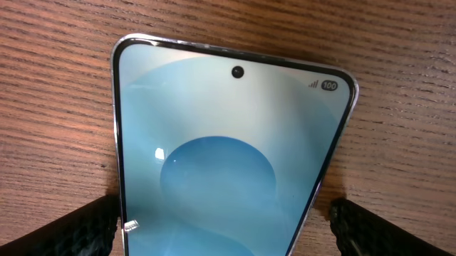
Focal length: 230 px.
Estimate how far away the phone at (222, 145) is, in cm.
8.0
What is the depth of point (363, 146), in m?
0.083
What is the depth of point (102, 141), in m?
0.083
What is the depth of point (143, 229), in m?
0.095
